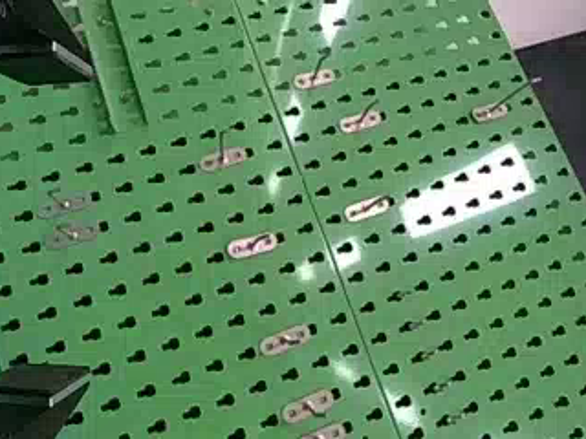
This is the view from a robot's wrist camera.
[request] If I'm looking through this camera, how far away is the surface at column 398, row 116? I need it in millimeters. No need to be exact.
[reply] 664
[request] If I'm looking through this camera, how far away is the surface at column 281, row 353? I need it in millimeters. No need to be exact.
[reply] 546
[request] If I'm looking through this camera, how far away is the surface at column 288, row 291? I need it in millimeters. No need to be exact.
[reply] 567
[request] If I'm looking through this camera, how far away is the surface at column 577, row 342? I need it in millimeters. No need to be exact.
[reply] 628
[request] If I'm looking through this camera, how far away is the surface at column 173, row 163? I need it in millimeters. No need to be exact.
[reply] 583
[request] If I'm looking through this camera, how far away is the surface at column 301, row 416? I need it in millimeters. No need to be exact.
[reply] 531
